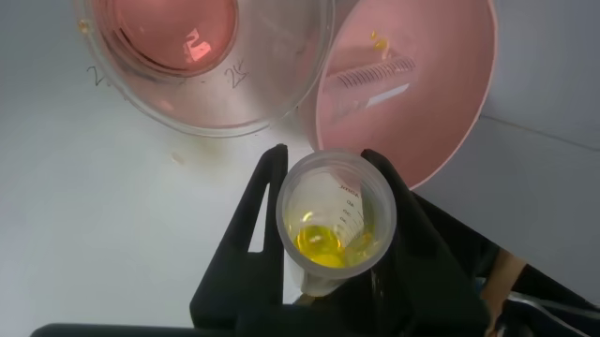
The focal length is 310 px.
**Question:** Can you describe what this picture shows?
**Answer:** Your black gripper holds a clear tube with some yellow liquid in it over a whitish surface, next to a clear round container and a pink container with another tube inside.

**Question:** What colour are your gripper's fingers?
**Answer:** Your gripper's fingers are black.

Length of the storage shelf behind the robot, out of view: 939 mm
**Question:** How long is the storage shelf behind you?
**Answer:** 939 mm

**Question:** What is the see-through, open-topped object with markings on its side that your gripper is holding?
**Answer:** It is a clear plastic tube with measurement markings.

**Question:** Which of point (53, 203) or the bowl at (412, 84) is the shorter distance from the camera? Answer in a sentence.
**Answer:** The closer one is point (53, 203).

